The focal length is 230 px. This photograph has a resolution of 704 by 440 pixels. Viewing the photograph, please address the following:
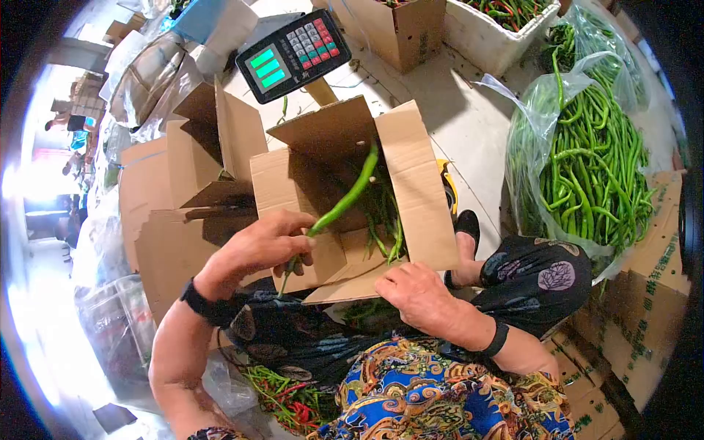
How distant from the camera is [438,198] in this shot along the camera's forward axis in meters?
0.328

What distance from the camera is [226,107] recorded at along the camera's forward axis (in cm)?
53.6

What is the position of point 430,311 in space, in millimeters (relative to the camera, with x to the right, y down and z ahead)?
(99, 112, 259)

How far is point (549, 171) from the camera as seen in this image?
1.065 feet

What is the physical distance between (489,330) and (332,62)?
563 millimetres

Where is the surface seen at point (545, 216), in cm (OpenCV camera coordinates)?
(37.7, -1.4, 31.9)

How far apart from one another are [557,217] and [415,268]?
325 mm

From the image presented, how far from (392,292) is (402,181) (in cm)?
17.9

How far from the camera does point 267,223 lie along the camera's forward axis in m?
0.243

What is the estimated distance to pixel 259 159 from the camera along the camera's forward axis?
1.378ft

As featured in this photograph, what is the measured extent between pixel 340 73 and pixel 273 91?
1.261 ft

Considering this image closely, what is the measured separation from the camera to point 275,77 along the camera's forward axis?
405 mm

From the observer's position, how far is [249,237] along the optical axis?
0.227 metres

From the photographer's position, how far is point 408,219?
0.364 metres

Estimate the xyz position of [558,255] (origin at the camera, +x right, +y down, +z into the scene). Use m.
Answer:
(0.300, 0.046, 0.223)

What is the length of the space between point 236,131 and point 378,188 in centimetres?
46.4

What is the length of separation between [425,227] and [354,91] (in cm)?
58.3

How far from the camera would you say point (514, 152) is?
40.6cm
